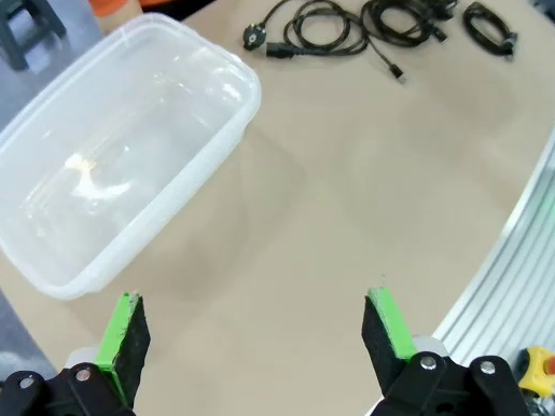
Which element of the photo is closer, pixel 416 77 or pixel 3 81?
pixel 416 77

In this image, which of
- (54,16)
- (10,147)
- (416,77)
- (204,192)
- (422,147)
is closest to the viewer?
(10,147)

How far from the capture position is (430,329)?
1.531 feet

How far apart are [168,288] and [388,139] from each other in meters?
0.366

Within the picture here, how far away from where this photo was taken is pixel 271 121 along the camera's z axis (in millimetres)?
541

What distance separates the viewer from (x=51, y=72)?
1.567 meters

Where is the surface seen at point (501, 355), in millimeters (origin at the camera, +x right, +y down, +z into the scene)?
(418, 272, 609)

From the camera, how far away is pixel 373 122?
1.834 feet

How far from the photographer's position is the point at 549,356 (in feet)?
1.818

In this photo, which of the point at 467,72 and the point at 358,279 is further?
the point at 467,72

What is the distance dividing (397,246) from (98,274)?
36.3 centimetres

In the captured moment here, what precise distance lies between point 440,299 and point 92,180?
48.6 cm

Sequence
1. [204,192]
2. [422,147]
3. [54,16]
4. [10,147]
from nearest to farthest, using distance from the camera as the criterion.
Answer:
1. [10,147]
2. [204,192]
3. [422,147]
4. [54,16]

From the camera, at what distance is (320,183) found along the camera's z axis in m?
0.517

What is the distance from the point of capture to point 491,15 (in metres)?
0.669

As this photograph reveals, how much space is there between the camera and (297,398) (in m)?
0.424

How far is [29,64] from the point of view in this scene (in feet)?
5.183

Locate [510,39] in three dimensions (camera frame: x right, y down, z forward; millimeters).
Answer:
(480, -338, 649)

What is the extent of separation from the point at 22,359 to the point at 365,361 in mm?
1305

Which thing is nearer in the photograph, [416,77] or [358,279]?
[358,279]

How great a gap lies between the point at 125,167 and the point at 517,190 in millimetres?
593

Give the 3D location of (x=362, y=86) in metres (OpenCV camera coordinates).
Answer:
(0.134, -0.187, 0.579)

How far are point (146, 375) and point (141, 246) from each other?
0.155 meters
